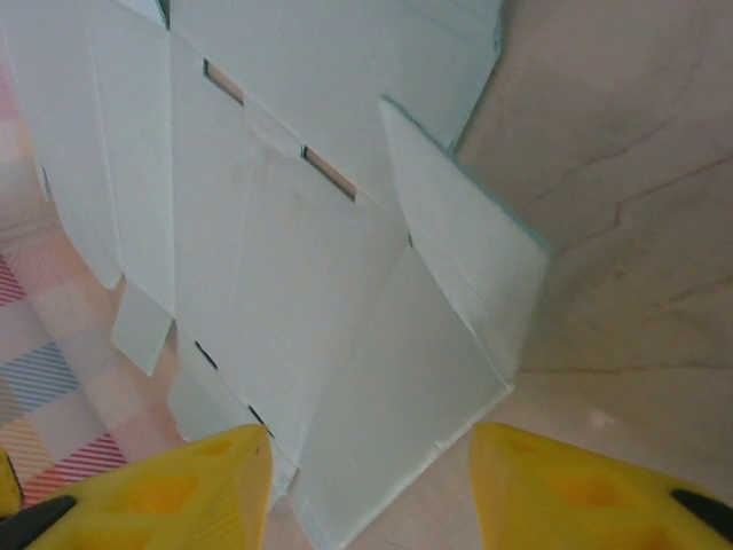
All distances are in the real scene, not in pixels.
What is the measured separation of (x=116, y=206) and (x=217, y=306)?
9.2cm

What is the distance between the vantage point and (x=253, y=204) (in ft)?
0.48

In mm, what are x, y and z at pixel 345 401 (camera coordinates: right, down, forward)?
(-5, 43, 156)

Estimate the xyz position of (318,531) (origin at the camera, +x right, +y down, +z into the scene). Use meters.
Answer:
(-0.021, 0.129, 0.226)

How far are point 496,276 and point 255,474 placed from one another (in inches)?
2.43

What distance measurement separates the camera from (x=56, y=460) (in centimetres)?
67.3

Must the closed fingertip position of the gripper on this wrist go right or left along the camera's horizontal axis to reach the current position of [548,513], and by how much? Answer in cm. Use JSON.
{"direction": "right", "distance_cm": 2.3}

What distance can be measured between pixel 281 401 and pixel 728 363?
158 mm

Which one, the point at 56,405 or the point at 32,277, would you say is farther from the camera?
the point at 56,405

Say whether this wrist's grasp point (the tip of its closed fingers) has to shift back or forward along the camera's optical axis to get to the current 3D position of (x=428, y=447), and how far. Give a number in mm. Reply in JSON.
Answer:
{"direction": "forward", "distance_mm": 41}

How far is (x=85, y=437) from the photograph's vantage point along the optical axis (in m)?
0.70

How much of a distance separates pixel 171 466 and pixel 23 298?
0.85m

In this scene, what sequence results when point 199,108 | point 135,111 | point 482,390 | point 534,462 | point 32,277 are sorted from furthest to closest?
point 32,277 → point 135,111 → point 199,108 → point 482,390 → point 534,462

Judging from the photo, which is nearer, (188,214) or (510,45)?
(510,45)

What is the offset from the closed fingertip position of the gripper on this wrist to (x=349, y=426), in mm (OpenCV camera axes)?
(-6, 19, 68)

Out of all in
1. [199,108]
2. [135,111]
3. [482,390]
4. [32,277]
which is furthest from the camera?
[32,277]

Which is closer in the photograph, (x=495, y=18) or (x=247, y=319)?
(x=495, y=18)

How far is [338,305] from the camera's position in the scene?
0.444 feet

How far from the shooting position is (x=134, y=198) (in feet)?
0.70

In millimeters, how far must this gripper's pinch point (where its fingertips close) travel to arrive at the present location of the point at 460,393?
33

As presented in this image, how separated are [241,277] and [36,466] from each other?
0.71m

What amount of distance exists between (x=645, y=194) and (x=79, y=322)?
513mm

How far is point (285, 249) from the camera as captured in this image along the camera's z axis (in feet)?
0.47

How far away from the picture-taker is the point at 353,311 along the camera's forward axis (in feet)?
0.43

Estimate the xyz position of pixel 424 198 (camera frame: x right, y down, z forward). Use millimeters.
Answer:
(14, -17, 98)

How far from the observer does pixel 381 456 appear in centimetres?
15.4

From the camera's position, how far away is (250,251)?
0.16 metres
